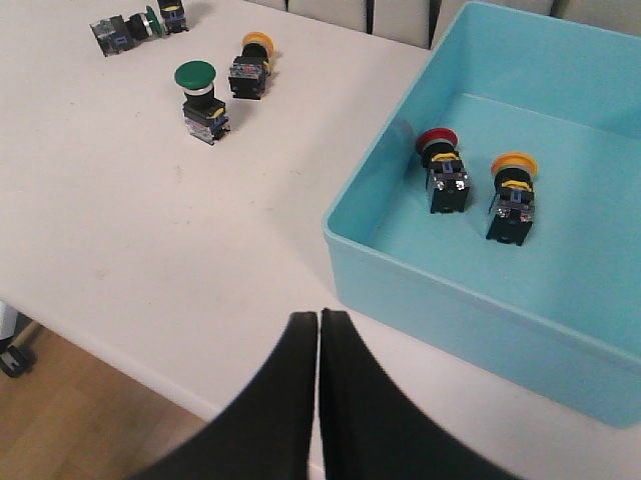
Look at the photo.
(1) If the green button seen at [196, 74] swapped spots with whatever lies at the centre of the frame, would the centre item head left or right?
Solution: Left
(2) With the gripper at the image centre, which of its sides is less likely to bump the green button seen at [196, 74], left or right?
Solution: Right
